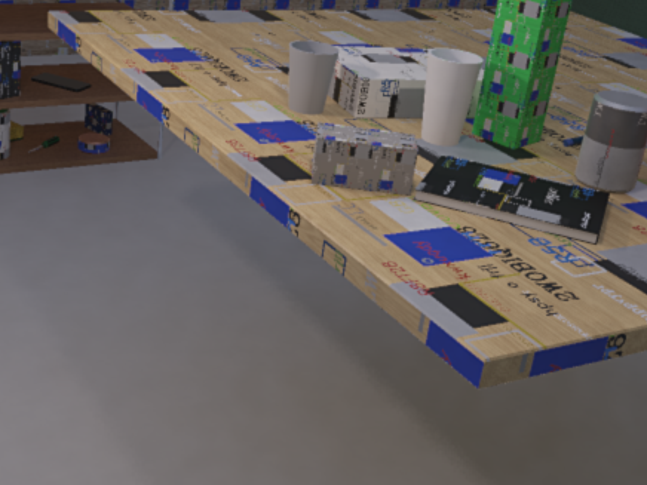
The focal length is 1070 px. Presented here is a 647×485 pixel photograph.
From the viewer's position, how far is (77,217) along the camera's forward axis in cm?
255.6

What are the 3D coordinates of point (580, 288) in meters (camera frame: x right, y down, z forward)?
(0.250, 0.045, 1.050)

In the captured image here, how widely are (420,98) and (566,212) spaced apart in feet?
1.149

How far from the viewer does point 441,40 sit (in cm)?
193.4

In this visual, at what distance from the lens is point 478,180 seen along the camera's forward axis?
4.108 feet

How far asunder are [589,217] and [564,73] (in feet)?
2.298

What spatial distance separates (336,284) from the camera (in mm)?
2421

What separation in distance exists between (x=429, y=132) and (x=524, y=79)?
0.139 m

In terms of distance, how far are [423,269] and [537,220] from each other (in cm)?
19.2

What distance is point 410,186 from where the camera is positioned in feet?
3.959

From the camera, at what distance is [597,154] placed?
129.7 centimetres

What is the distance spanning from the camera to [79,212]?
2580 millimetres

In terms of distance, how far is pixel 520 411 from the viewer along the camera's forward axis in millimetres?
2039

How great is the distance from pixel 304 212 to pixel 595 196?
36.0cm

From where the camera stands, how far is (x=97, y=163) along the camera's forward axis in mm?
2876

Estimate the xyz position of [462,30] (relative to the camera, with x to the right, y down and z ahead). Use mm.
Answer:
(264, -404, 2035)

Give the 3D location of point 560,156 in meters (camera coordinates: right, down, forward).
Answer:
(0.311, -0.113, 1.415)
